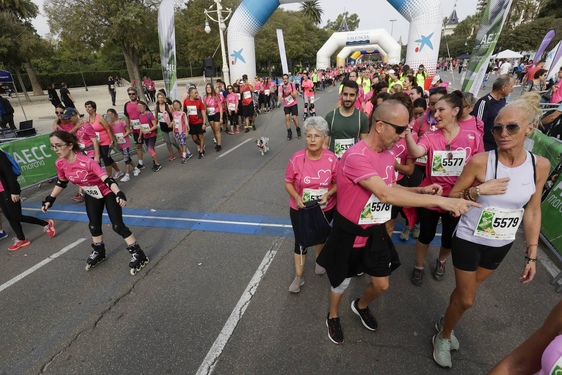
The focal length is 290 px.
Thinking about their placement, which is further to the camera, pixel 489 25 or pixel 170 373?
pixel 489 25

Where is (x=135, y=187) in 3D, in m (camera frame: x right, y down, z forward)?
(-3.42, 0.00, 6.89)

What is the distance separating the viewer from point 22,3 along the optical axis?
28562 millimetres

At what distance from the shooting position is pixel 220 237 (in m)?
4.58

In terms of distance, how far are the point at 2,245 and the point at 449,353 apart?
251 inches

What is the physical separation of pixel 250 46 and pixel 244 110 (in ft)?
25.9

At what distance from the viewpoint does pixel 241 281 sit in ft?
11.7

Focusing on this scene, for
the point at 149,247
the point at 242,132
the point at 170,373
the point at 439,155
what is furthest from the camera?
the point at 242,132

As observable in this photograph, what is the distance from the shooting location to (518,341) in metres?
2.56

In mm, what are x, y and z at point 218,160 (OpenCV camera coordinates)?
(-1849, -801, 8664)

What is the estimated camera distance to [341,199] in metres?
2.24

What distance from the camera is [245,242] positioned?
4375mm

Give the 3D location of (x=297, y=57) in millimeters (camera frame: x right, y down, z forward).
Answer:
(3060, -23339, 53031)

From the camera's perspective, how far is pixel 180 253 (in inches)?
166

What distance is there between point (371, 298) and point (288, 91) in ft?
27.5

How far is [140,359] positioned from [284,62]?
1690 cm

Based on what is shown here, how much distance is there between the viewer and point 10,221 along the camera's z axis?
4594mm

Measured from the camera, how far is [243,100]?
1201cm

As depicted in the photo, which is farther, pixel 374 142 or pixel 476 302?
pixel 476 302

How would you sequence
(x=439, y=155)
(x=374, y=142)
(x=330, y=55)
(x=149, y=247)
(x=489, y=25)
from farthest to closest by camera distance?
(x=330, y=55) → (x=489, y=25) → (x=149, y=247) → (x=439, y=155) → (x=374, y=142)

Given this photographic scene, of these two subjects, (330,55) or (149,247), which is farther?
(330,55)

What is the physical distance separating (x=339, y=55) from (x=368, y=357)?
146 ft

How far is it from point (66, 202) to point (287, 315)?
5.84 meters
